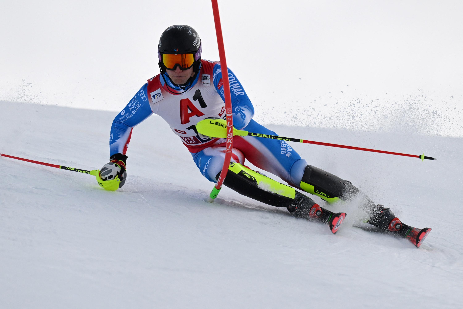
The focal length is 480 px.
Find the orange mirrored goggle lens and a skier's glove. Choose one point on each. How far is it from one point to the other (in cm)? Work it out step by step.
Orange mirrored goggle lens: at (178, 60), depth ≈ 250.2 cm
Skier's glove: at (115, 169), depth ≈ 257.4 cm
Gap in the image plane ≈ 65.9 cm
Depth gap = 257.4 − 250.2 = 7.2 cm
Straight-line distance = √(gap in the image plane² + depth gap²) = √(65.9² + 7.2²) = 66.3 cm
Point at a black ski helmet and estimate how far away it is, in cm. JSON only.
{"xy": [180, 44], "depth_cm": 247.9}
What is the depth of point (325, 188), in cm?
255.7
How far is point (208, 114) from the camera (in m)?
2.72
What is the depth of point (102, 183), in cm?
253.7
